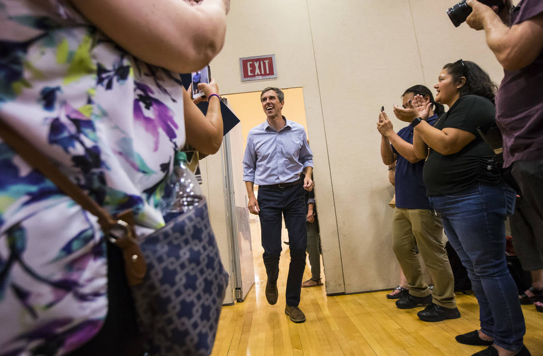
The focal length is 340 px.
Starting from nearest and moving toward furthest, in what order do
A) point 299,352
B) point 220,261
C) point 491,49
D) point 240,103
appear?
point 220,261 → point 491,49 → point 299,352 → point 240,103

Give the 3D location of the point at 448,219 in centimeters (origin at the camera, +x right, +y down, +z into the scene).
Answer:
(90, 21, 172)

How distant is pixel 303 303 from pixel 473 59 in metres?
2.91

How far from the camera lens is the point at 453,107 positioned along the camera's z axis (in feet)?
5.45

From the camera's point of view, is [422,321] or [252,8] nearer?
[422,321]

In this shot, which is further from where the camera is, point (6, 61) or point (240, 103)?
point (240, 103)

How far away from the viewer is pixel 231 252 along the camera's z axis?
10.5 ft

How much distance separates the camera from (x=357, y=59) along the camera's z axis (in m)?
3.42

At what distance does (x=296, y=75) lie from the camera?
3408 millimetres

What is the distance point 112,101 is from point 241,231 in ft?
10.2

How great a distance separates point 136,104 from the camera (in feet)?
1.51

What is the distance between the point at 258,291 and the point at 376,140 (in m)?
1.97

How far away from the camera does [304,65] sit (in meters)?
3.42

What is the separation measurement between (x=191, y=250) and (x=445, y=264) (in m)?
2.21

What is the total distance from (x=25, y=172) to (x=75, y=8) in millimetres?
218

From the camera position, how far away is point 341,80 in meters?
3.38

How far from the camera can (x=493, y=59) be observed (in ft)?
11.1

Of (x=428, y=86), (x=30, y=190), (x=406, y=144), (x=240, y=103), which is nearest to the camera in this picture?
(x=30, y=190)

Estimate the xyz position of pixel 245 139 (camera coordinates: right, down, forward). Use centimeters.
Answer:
(-56, -83, 721)

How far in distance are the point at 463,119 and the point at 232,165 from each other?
7.39 ft

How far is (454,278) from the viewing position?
2791 millimetres

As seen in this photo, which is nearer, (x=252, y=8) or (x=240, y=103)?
(x=252, y=8)

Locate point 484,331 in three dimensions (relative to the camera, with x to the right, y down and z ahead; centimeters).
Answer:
(106, 77, 169)
